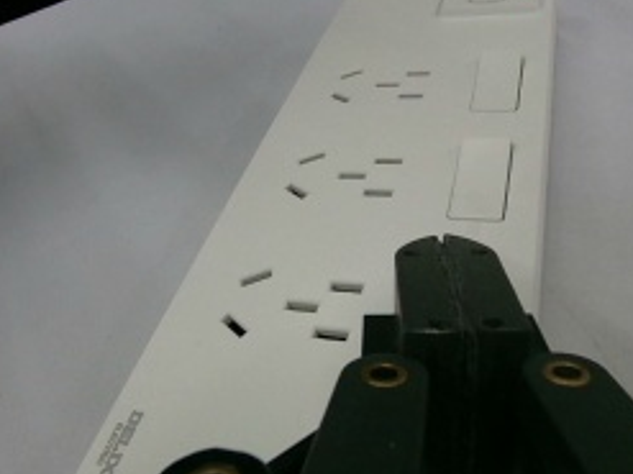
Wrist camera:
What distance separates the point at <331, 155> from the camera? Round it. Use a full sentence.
From where the picture was taken, the point at <331, 155> is about 16 centimeters away.
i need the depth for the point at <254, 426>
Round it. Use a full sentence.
The camera's distance to the point at <254, 426> comes out to 11 centimeters.
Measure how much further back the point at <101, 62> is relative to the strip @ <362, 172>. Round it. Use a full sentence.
The point at <101, 62> is farther from the camera than the strip @ <362, 172> by 15 centimeters.
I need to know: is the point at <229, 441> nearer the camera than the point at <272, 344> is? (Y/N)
Y
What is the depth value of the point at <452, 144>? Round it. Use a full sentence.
Relative to the camera, the point at <452, 144> sits at a depth of 15 centimeters.
